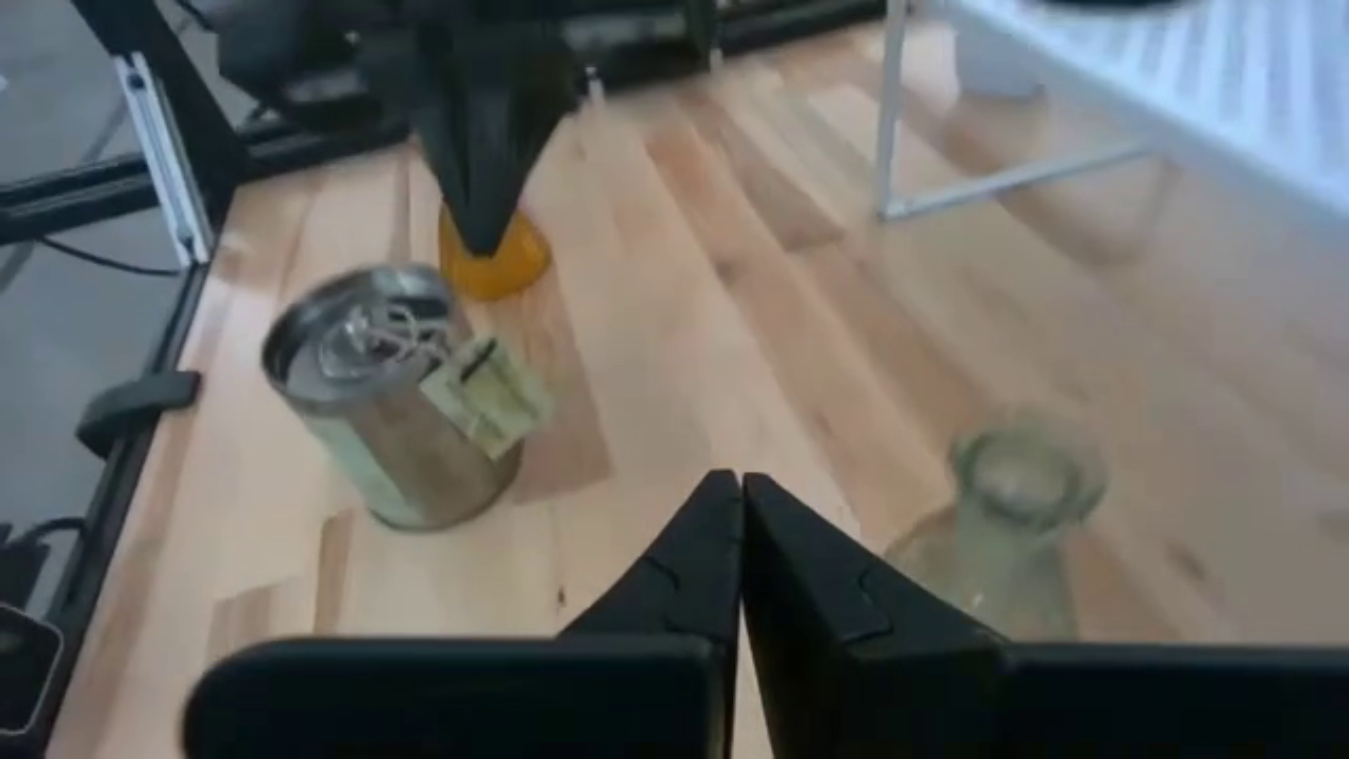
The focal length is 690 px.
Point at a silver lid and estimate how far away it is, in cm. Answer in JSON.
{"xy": [359, 338], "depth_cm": 25.4}
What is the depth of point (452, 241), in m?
0.40
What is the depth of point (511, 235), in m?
0.40
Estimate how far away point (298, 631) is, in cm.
26.9
